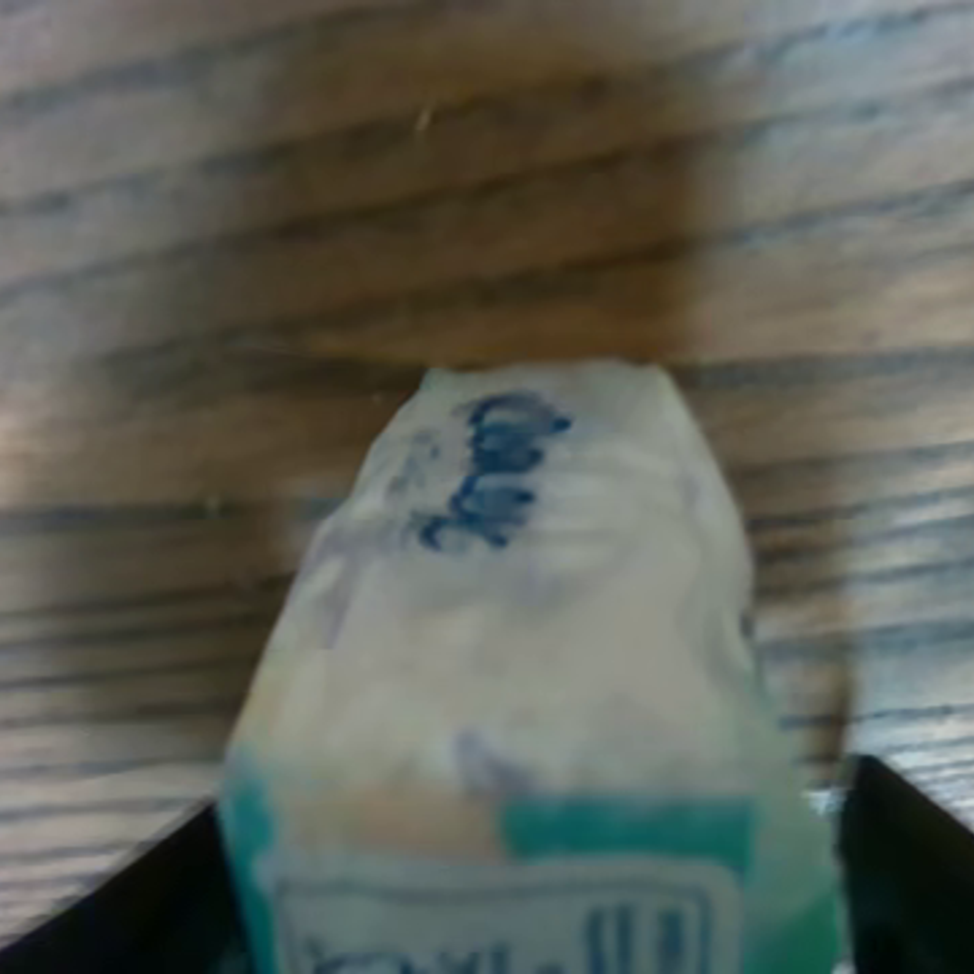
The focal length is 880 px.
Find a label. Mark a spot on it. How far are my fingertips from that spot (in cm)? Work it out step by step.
Where the fingertips would meet: at (564, 800), depth ~ 9.5 cm
Label: at (615, 915), depth ~ 5.5 cm
Ahead = object depth - fingertip depth = 5.5 - 9.5 = -4.0 cm
Right of the fingertips ~ 0.4 cm
Down from the fingertips ~ -0.7 cm
Straight-line distance = sqrt(ahead**2 + right**2 + down**2) = sqrt((-4.0)**2 + 0.4**2 + (-0.7)**2) = 4.1 cm
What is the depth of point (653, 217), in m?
0.074
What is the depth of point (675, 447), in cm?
7.3
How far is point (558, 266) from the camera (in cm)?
7.5
